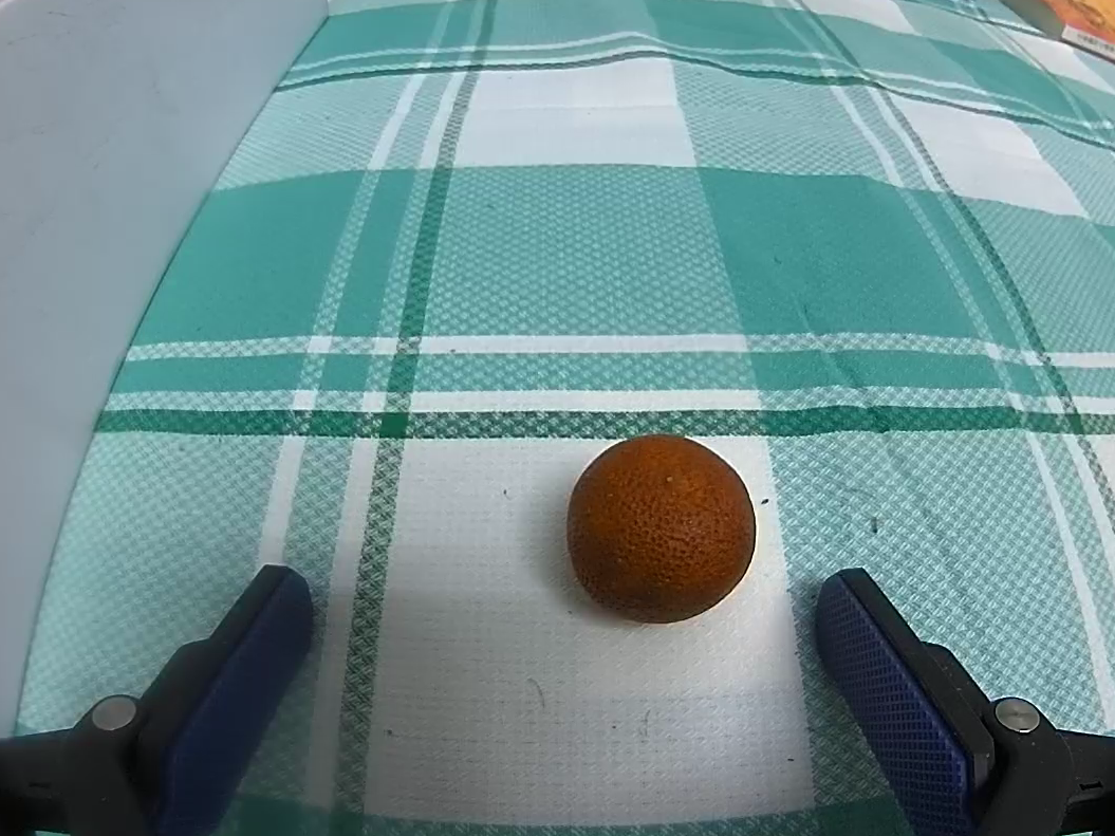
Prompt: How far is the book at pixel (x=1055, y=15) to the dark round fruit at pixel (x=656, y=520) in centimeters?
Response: Roughly 54.3 cm.

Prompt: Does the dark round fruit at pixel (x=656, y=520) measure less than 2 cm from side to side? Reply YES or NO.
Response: NO

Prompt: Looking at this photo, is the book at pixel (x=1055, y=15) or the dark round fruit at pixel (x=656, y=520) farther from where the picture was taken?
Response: Probably the book.

